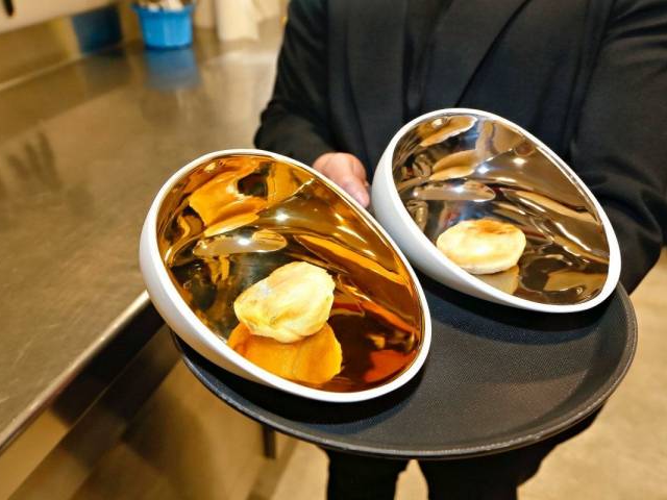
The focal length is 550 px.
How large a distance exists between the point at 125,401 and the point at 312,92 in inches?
16.0

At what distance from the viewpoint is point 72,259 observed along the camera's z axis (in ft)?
1.77

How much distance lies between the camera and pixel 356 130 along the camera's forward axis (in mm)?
641

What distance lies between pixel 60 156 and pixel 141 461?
0.42 meters

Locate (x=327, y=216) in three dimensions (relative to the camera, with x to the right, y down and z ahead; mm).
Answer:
(-5, -28, 453)

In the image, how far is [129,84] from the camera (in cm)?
101

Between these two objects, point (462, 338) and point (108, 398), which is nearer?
point (462, 338)

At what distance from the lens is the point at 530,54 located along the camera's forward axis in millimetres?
563

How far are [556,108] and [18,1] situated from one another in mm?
827

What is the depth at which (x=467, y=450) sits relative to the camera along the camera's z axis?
11.9 inches

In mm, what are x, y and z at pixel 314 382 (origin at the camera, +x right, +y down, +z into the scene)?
(-12, 80, 332)

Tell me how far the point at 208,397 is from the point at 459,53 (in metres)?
0.47

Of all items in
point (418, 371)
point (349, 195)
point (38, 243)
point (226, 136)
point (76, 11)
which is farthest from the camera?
point (76, 11)

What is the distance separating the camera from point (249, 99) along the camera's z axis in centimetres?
96

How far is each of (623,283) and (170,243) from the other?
15.0 inches

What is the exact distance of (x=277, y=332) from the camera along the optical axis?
36cm

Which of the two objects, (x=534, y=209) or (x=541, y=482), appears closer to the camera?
(x=534, y=209)

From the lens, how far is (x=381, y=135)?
620 millimetres

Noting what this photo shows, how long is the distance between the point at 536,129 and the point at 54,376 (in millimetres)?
518

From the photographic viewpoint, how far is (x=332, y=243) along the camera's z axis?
1.46 ft

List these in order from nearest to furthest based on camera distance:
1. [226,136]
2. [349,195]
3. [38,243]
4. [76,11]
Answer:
[349,195] → [38,243] → [226,136] → [76,11]

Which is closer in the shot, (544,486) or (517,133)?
(517,133)

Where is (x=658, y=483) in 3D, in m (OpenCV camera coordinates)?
(0.62, 0.45, 1.06)
